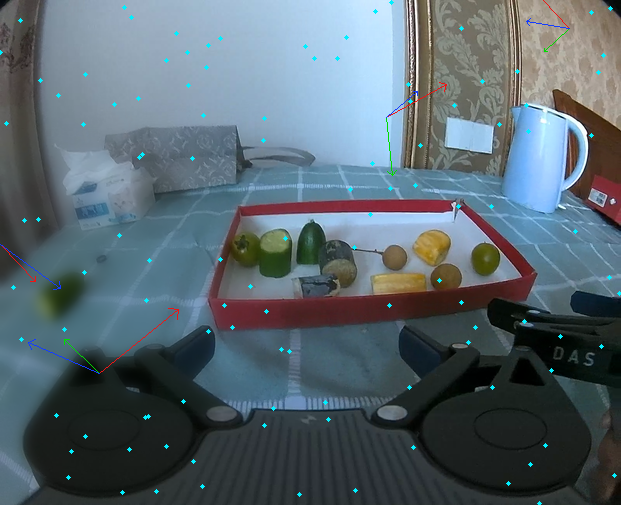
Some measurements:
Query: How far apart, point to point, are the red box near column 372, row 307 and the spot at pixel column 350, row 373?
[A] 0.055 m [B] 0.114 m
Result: A
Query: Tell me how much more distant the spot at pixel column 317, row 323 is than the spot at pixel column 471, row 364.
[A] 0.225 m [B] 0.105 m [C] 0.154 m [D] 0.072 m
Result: C
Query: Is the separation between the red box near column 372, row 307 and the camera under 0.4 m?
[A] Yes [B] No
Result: A
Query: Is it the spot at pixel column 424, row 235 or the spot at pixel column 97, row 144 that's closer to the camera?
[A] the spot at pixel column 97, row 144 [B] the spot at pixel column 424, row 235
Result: B
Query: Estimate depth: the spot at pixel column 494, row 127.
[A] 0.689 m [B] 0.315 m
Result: A
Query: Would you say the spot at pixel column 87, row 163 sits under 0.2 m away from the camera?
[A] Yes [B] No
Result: B
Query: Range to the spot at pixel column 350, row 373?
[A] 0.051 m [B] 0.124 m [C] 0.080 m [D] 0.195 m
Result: D
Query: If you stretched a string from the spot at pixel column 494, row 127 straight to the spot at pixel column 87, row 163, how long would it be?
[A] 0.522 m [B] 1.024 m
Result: B
